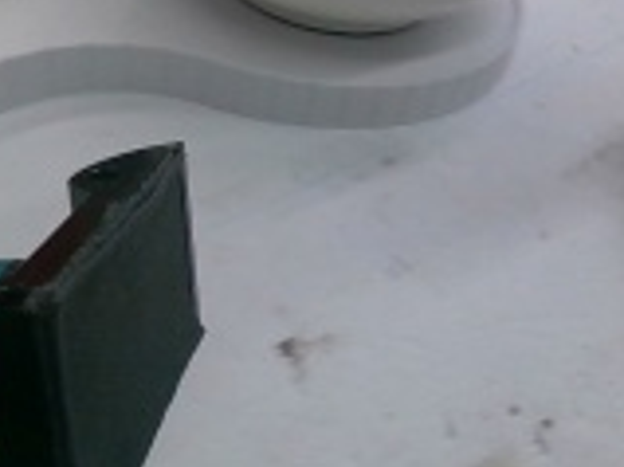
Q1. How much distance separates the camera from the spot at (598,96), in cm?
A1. It's 29.6 cm away.

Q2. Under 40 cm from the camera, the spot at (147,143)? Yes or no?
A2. yes

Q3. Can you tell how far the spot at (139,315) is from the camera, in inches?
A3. Close to 3.6 in.

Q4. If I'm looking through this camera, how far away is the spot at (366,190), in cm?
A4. 23.5 cm from the camera.

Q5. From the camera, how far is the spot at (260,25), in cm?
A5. Depth: 25.9 cm.

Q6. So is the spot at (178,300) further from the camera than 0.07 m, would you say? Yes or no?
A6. yes

